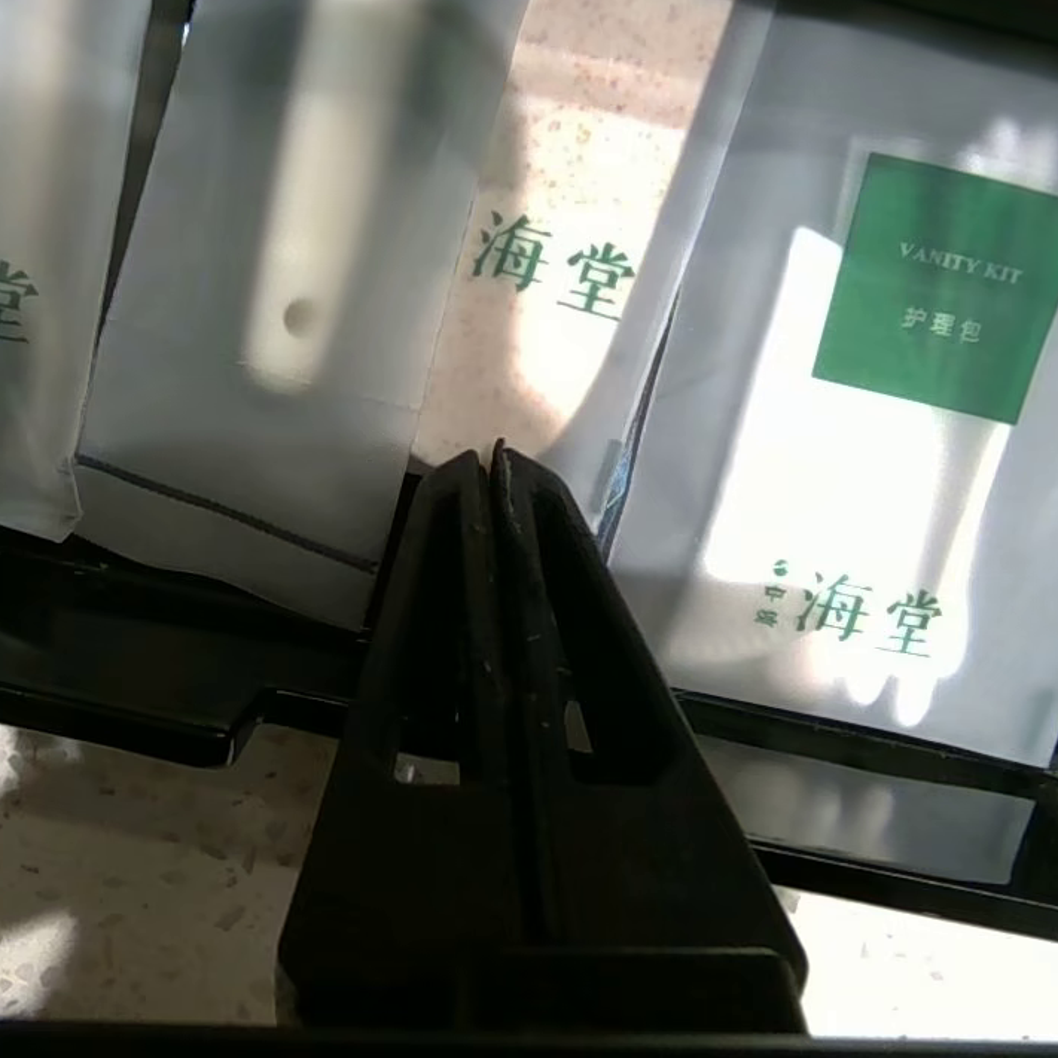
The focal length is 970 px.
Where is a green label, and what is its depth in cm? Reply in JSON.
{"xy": [951, 286], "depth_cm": 12.0}
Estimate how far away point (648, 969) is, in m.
0.06
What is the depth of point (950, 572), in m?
0.13
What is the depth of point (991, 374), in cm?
12.2
